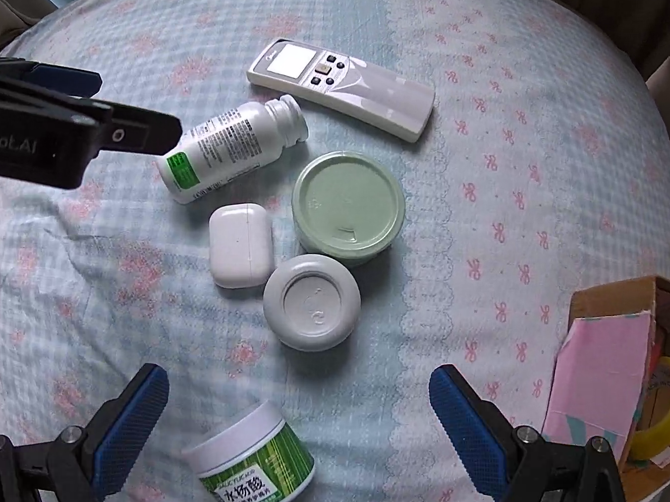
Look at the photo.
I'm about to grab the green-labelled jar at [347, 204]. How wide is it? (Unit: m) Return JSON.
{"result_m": 0.067}
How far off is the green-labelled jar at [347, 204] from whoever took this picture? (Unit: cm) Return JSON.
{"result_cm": 18.0}
